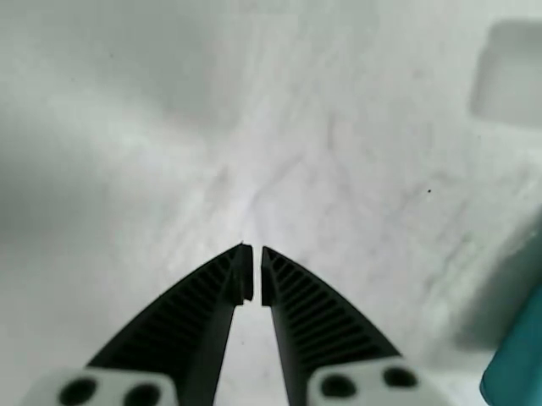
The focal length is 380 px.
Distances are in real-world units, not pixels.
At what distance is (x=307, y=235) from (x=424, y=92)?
0.074 meters

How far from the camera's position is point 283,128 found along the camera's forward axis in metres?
0.146

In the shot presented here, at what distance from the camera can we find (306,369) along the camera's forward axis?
0.265 feet

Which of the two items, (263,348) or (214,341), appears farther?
(263,348)

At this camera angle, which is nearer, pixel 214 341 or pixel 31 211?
pixel 214 341

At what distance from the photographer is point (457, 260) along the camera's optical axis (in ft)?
0.585

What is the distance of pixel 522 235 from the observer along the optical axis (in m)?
0.171

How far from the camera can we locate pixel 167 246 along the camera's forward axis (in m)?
0.174

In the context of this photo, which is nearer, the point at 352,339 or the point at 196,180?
the point at 352,339

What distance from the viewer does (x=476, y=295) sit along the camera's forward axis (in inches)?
7.45

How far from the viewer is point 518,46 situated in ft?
0.430

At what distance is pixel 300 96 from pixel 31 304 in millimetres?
168

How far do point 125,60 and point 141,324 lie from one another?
3.55 inches

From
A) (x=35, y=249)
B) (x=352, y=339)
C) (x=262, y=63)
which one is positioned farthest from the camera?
(x=35, y=249)

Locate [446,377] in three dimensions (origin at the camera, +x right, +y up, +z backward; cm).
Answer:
(10.2, -10.1, -22.1)

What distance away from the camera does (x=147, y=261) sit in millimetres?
178

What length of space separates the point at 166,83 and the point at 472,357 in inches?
8.29

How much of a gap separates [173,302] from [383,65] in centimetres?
10.4

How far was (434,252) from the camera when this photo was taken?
17.6 cm

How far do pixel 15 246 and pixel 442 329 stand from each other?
21.2 centimetres

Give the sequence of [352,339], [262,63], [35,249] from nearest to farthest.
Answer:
[352,339] → [262,63] → [35,249]

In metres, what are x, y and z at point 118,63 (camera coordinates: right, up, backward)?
(-0.053, 0.049, -0.133)

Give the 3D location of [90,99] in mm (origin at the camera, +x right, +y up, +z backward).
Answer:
(-66, 38, -140)
